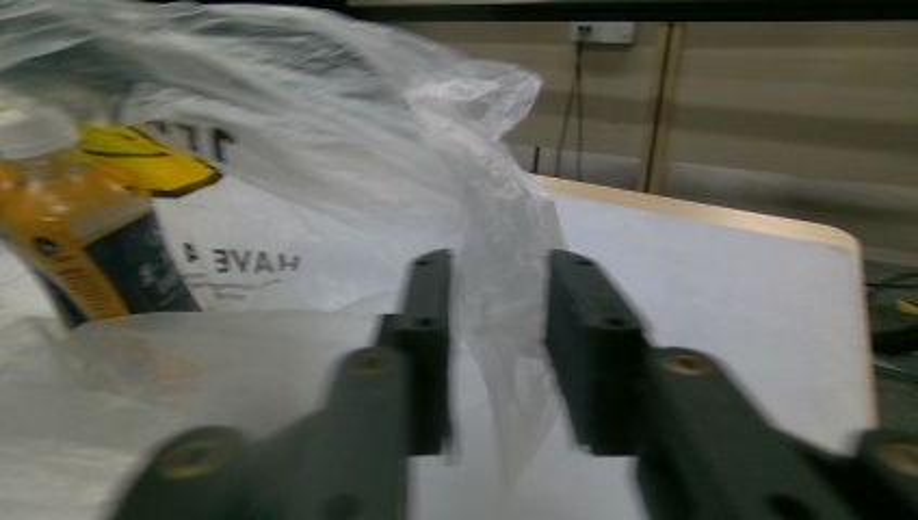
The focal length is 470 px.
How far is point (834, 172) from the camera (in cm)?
129.0
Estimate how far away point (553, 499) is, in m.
0.217
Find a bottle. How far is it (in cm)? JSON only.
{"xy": [76, 237], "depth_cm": 21.5}
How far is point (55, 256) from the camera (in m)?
0.217
